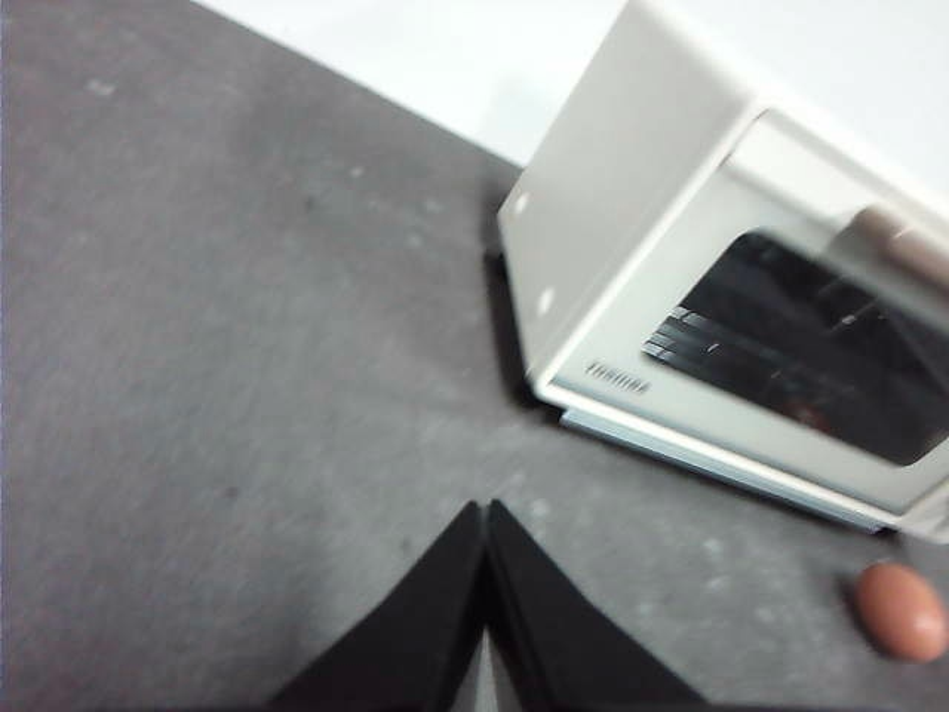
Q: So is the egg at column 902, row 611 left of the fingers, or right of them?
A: Right.
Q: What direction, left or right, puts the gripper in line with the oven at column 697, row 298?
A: Right.
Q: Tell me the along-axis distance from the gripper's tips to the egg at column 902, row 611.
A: 217 millimeters.
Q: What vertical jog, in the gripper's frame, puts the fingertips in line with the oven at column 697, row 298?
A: Down: 21 millimeters.
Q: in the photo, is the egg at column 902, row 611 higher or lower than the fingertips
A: Lower.
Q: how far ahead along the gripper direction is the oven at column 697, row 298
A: 225 millimeters.
